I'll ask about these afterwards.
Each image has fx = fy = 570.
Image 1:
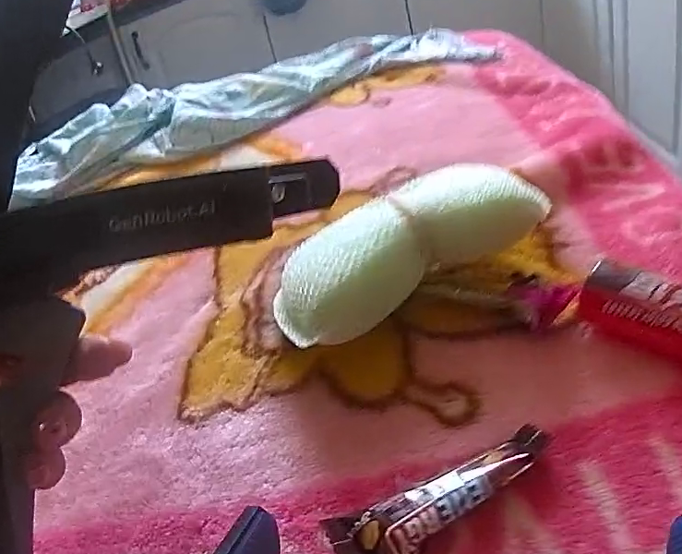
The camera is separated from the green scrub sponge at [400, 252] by 240 millimeters.
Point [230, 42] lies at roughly 1576 millimeters from the camera.
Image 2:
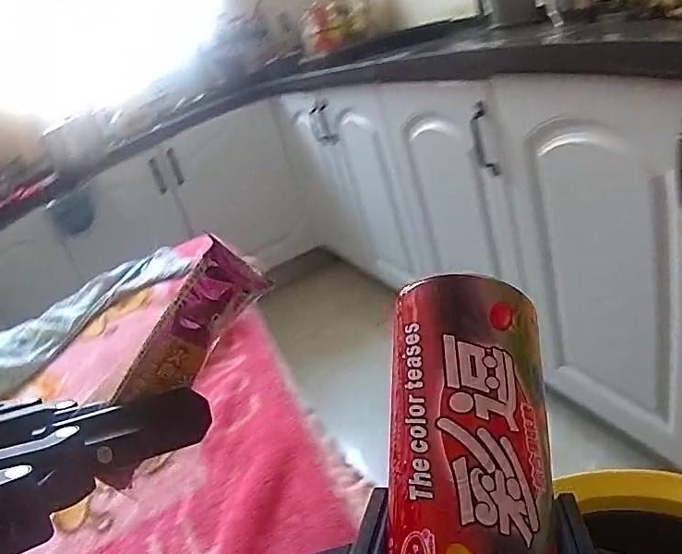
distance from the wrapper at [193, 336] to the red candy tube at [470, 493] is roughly 109 millimeters
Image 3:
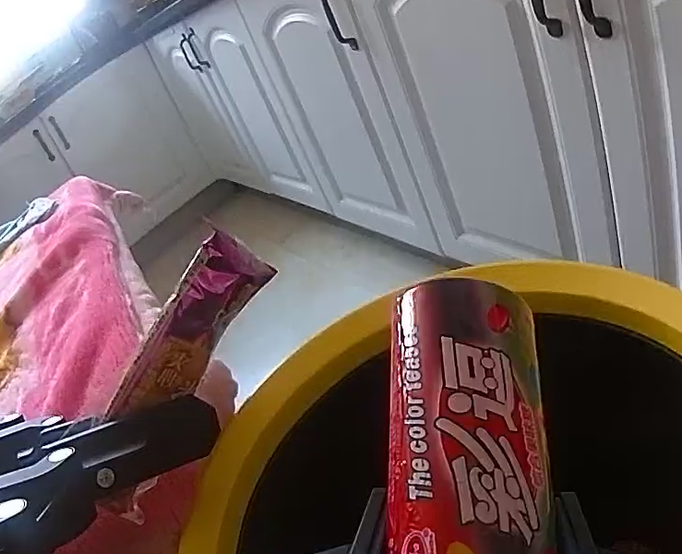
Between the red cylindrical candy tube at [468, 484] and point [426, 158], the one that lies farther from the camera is point [426, 158].
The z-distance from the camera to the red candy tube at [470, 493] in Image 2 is 92 millimeters.
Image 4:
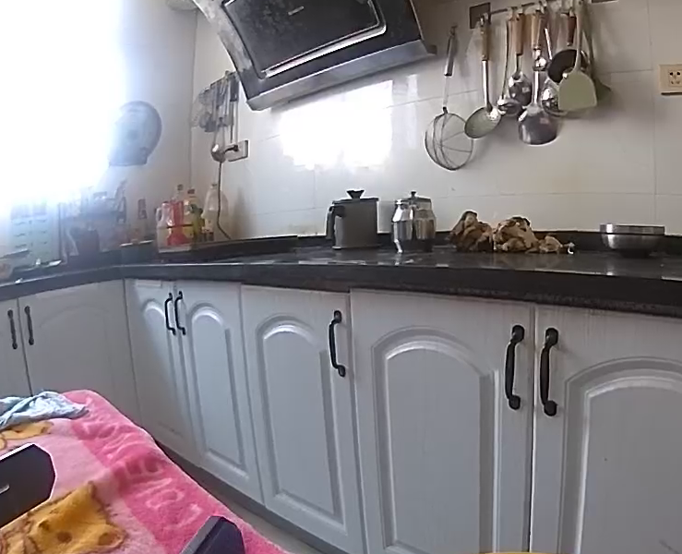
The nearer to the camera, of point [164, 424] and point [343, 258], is point [343, 258].
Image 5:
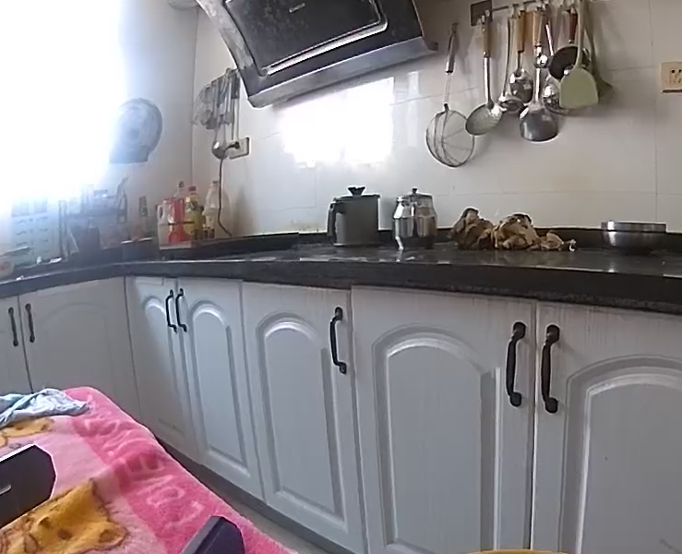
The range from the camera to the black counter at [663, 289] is 603 millimeters.
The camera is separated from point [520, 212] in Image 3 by 786 millimeters.
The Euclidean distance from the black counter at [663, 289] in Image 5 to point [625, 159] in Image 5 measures 681 millimeters.
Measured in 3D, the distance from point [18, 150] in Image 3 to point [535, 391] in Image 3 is 1918 millimeters.
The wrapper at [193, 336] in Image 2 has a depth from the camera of 173 millimeters.
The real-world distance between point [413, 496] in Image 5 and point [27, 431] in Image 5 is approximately 694 millimeters.
